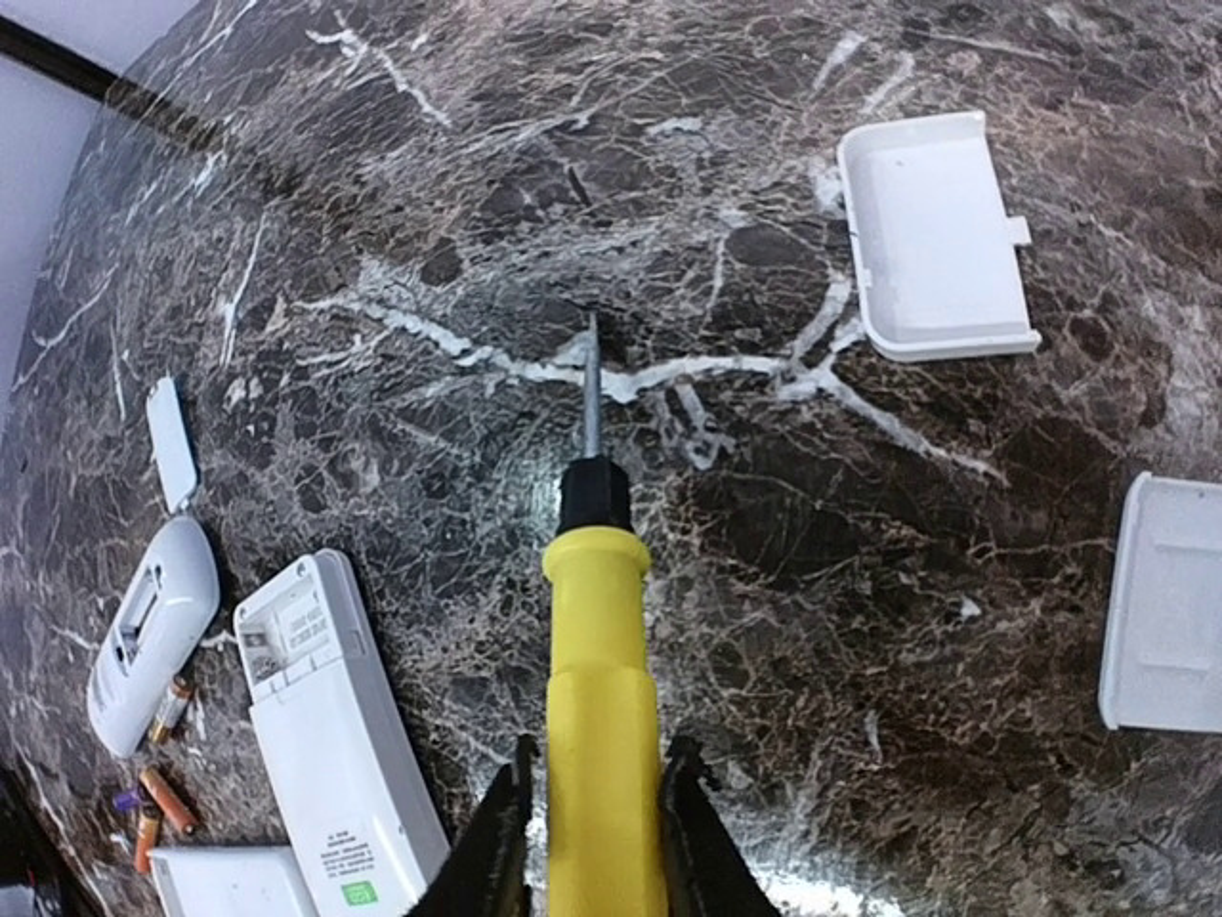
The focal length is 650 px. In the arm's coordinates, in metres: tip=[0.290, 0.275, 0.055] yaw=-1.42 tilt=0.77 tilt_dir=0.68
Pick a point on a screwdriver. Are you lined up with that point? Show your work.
Screwdriver: pixel (604, 763)
Going straight down, the gripper lands at: (595, 791)
Error right in the picture ≈ 0.007 m
Error up in the picture ≈ 0.009 m
Picture right, in the arm's axes = (cos(yaw), sin(yaw)) = (cos(-1.42), sin(-1.42)) = (0.150, -0.989)
Picture up, in the arm's axes = (-sin(yaw), cos(yaw)) = (0.989, 0.150)
Move = error right × picture right + error up × picture up = 0.007 × (0.150, -0.989) + 0.009 × (0.989, 0.150) = (0.010, -0.006) m
Target = tip + move = (0.290, 0.275) + (0.010, -0.006) = (0.300, 0.269) m
Distance to move = √(0.010² + (-0.006)²) = 0.012 m
Lined up (within 0.02 m)? 0.012 < 0.02, so yes
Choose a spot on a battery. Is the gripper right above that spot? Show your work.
Battery: pixel (180, 688)
Going straight down, the gripper lands at: (595, 791)
Error right in the picture ≈ -0.205 m
Error up in the picture ≈ -0.014 m (measured parallel to the ground, though from here the point appears above the landing spot)
Picture right, in the arm's axes = (cos(yaw), sin(yaw)) = (cos(-1.42), sin(-1.42)) = (0.150, -0.989)
Picture up, in the arm's axes = (-sin(yaw), cos(yaw)) = (0.989, 0.150)
Move = error right × picture right + error up × picture up = -0.205 × (0.150, -0.989) + (-0.014) × (0.989, 0.150) = (-0.045, 0.201) m
Target = tip + move = (0.290, 0.275) + (-0.045, 0.201) = (0.245, 0.476) m
Distance to move = √((-0.045)² + 0.201²) = 0.206 m
Lined up (within 0.02 m)? 0.206 ≥ 0.02, so no
